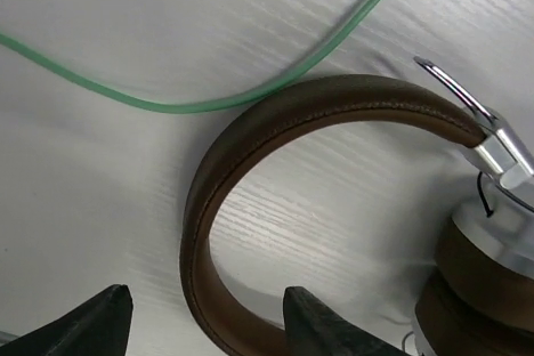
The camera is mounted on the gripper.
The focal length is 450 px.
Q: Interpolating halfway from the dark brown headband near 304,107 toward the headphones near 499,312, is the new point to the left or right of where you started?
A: Right
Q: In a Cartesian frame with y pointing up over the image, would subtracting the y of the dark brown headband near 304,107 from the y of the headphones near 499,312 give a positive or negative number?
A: Negative
